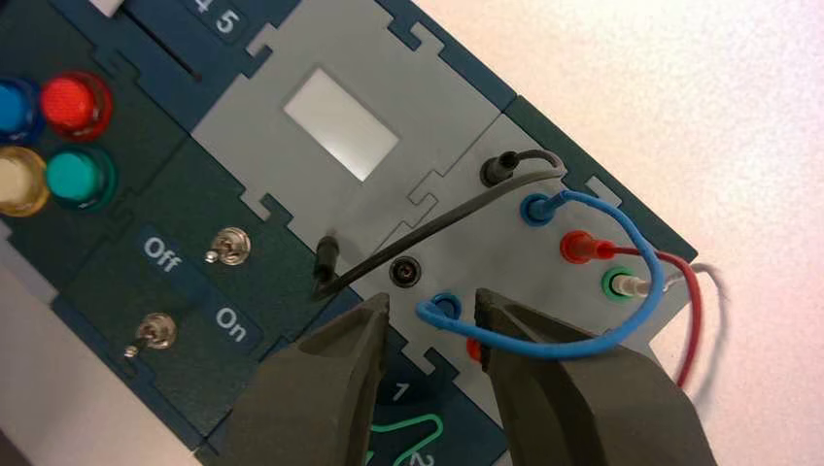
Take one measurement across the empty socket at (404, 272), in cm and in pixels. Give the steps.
True size ≈ 1.3 cm
Edge pixels: (390, 272), (421, 272)
Size in the image = 421 - 390 = 31 px
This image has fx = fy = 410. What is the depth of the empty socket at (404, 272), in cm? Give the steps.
Distance from the camera = focal length · true size / size in the image = 410 · 1.3 / 31 = 17.2 cm
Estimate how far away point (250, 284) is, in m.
0.19
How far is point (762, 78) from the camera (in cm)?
23.4
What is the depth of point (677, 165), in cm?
24.0
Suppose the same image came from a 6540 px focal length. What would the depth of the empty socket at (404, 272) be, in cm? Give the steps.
Distance from the camera = focal length · true size / size in the image = 6540 · 1.3 / 31 = 274.3 cm
